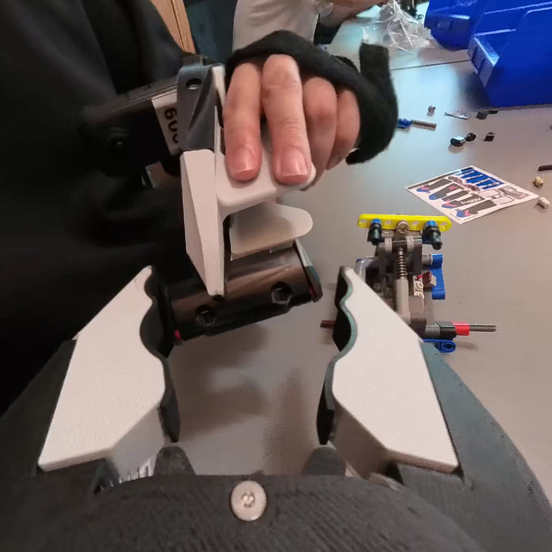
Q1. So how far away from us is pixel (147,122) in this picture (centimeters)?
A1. around 20.0 centimeters

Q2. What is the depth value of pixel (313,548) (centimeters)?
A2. around 4.3 centimeters

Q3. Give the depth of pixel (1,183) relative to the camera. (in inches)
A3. around 7.1 inches

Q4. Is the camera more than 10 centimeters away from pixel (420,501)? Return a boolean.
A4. false

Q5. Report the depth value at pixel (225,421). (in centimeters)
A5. around 18.0 centimeters

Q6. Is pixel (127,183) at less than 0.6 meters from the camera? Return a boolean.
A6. true

